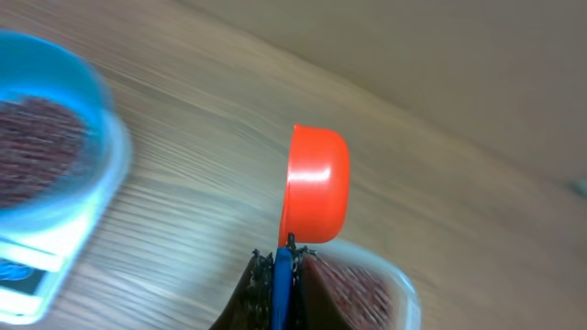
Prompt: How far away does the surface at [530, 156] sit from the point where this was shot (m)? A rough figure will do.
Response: approx. 0.49 meters

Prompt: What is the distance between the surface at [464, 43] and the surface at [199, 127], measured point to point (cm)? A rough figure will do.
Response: approx. 35 centimeters

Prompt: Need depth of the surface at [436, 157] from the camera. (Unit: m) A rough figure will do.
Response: approx. 0.47 meters

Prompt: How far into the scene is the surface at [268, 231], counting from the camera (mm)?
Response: approx. 361 millimeters

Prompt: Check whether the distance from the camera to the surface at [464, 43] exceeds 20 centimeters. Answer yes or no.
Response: yes

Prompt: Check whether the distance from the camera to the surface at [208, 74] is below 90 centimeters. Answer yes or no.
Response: yes

